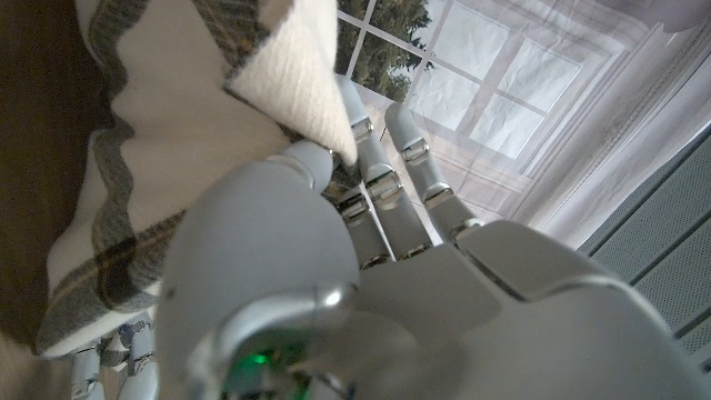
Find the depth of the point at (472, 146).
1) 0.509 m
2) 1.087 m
1)

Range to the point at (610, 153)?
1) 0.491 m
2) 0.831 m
1)

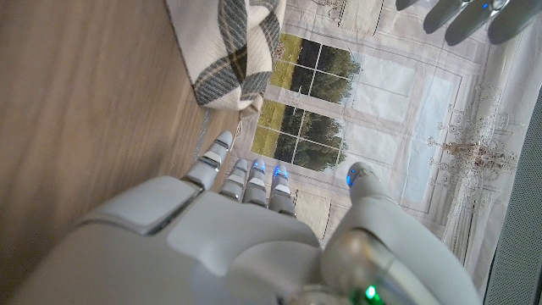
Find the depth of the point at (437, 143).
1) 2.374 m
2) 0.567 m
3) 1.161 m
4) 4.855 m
2)

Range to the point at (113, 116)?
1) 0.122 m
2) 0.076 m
1)

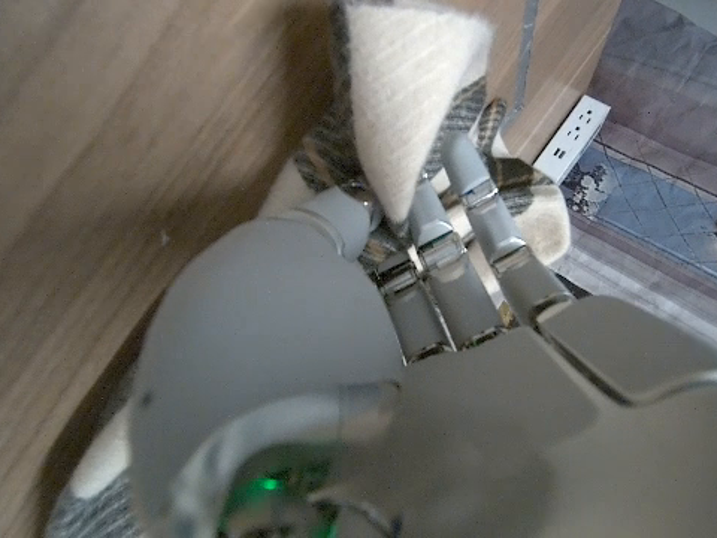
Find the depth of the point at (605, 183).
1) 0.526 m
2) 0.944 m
1)

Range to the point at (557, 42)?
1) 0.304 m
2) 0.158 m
1)

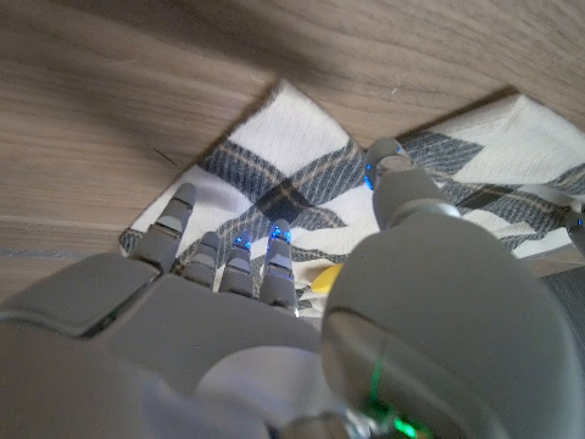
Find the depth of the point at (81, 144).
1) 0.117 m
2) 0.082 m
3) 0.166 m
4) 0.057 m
3)

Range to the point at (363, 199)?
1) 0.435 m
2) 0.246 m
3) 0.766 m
2)

